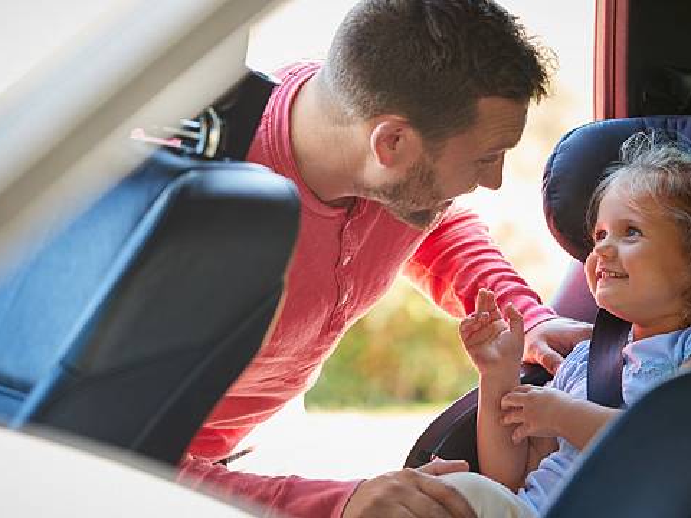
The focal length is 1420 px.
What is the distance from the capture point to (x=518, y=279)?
59.4 inches

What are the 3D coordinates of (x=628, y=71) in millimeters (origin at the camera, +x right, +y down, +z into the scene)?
(329, -218, 1642)

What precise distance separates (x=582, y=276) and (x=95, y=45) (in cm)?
56

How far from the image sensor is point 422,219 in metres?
1.46

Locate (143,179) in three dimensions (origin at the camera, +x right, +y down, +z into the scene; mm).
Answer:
(-193, -76, 1360)

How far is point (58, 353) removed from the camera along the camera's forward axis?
4.46 feet

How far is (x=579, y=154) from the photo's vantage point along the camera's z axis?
5.05 ft

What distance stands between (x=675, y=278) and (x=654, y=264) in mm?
27

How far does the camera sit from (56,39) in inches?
55.8

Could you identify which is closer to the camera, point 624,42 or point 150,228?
point 150,228

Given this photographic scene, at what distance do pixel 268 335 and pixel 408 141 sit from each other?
0.23 metres

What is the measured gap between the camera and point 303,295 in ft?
4.61

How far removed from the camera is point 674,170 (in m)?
1.50

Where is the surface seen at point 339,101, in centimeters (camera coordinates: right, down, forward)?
(-1, -15, 139)

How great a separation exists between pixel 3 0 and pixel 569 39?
590 mm

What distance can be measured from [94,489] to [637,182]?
25.4 inches

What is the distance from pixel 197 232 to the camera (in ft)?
4.39

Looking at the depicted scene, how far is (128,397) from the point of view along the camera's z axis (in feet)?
4.42

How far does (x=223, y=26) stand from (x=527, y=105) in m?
0.32

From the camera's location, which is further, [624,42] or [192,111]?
[624,42]
